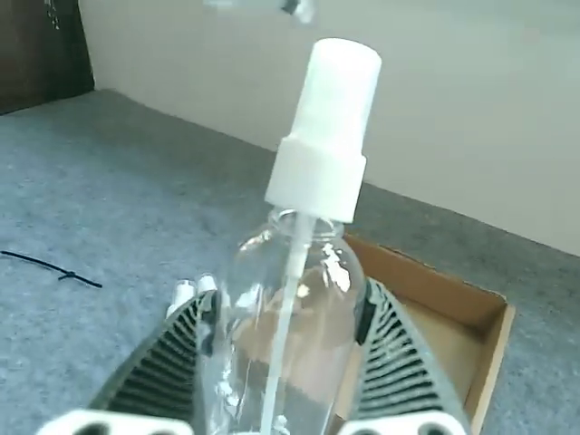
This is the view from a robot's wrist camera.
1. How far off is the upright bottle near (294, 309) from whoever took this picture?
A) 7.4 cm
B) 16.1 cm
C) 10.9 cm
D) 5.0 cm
C)
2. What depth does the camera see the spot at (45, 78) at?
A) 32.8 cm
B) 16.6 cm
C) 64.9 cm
C)
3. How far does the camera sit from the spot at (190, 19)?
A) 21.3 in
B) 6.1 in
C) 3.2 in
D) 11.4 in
A)
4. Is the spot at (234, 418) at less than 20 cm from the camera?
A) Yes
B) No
A)
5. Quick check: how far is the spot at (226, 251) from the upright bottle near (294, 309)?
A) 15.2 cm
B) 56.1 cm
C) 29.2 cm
C)
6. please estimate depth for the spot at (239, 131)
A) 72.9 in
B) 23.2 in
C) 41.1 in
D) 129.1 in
B)
